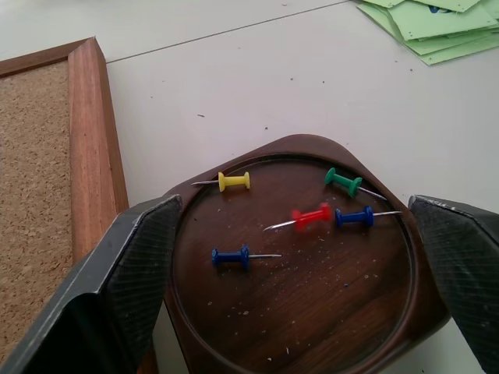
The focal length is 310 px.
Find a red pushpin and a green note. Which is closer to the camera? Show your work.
Red pushpin: pixel (302, 220), depth ≈ 12.5 cm
Green note: pixel (416, 22), depth ≈ 21.4 cm
Comparison: 12.5 < 21.4
Answer: red pushpin
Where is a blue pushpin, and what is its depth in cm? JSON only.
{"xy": [366, 216], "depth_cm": 12.2}
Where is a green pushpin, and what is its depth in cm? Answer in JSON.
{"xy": [331, 177], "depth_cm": 13.6}
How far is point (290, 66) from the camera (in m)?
0.201
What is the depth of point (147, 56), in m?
0.217
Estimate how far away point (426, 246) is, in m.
0.094
